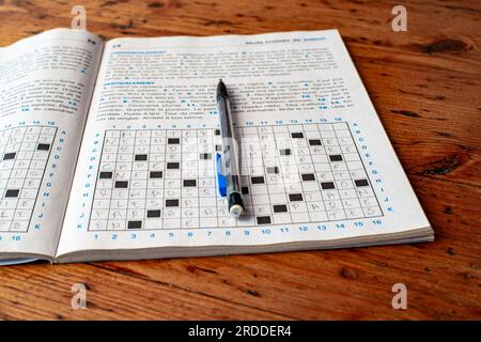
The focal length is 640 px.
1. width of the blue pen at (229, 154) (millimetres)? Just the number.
9
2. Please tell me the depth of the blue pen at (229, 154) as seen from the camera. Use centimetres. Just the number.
37
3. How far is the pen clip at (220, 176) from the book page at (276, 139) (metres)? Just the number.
0.05
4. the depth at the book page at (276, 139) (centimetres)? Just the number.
39
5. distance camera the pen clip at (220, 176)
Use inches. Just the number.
14
